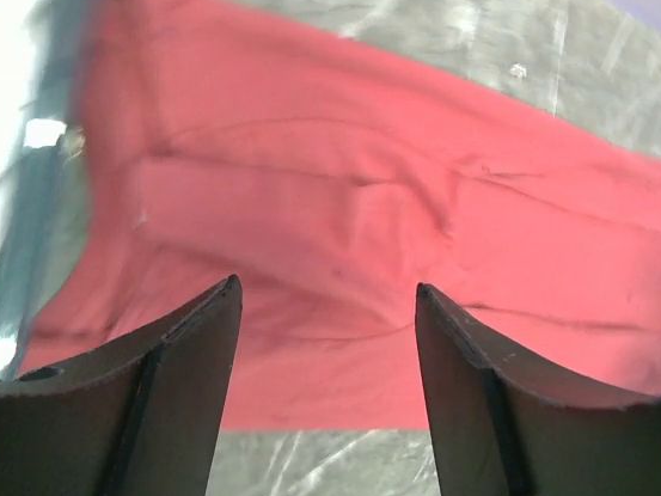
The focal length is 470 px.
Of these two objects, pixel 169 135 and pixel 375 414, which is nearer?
pixel 169 135

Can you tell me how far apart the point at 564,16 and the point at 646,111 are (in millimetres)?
146

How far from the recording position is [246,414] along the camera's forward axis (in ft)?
1.084

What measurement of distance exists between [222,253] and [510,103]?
254mm

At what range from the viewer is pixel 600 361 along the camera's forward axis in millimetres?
484

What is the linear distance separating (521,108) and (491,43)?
57 mm

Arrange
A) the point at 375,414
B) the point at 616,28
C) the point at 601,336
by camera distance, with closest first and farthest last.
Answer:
the point at 375,414
the point at 616,28
the point at 601,336

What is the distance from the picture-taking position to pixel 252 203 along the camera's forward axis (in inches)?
12.12

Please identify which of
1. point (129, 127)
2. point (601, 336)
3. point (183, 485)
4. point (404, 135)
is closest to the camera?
point (183, 485)

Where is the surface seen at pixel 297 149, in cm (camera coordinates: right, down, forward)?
(-2.2, -6.6, 31.4)

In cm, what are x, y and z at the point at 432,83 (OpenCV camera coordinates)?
(7.7, -12.4, 34.6)

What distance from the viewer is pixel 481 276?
15.49 inches

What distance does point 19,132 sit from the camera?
0.661ft

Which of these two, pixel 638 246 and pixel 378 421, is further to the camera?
pixel 638 246

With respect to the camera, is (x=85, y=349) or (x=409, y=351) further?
(x=409, y=351)

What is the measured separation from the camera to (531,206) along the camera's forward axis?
40.4cm

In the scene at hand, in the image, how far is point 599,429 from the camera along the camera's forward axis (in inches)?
1.78

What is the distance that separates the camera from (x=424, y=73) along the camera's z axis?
343 mm

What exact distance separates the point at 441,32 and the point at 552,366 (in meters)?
0.322

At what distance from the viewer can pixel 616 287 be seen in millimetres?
475

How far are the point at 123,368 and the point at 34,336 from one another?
0.236m

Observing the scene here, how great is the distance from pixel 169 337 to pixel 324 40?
0.266 meters

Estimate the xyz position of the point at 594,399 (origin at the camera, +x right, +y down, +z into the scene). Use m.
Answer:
(0.035, 0.020, 0.061)
